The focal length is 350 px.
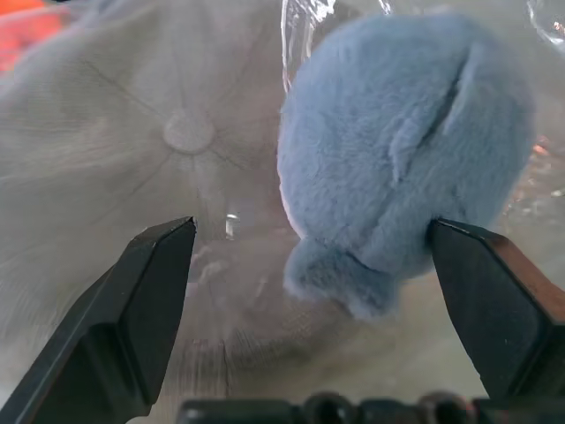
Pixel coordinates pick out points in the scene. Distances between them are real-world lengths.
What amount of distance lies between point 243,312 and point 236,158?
0.07 metres

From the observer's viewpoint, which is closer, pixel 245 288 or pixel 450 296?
pixel 450 296

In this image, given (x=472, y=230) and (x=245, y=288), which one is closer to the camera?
(x=472, y=230)

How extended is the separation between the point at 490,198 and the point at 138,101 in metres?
0.15

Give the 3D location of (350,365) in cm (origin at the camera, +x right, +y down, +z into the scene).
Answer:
(2.3, 5.2, 11.7)

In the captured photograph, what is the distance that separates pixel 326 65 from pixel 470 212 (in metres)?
0.06

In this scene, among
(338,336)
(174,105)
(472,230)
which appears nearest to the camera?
(472,230)

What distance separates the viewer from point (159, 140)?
156 millimetres

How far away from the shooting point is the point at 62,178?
0.427 feet

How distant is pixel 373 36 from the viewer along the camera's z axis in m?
0.10

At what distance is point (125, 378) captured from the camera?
66mm

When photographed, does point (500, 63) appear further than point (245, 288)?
No

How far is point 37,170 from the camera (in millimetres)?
129

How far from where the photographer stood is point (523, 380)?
6.5 cm

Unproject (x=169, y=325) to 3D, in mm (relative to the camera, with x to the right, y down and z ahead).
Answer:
(-27, 27, 82)

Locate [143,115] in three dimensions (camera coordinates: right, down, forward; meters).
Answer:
(-0.065, -0.046, 0.160)

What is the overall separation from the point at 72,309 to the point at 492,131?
0.11m

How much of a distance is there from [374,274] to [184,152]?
0.10 meters

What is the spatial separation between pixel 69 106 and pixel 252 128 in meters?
0.08

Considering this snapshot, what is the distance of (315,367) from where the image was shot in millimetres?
117

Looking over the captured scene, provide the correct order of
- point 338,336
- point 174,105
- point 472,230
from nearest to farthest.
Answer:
1. point 472,230
2. point 338,336
3. point 174,105

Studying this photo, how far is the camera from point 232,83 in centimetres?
18.2

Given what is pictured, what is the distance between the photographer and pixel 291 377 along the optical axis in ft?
0.38
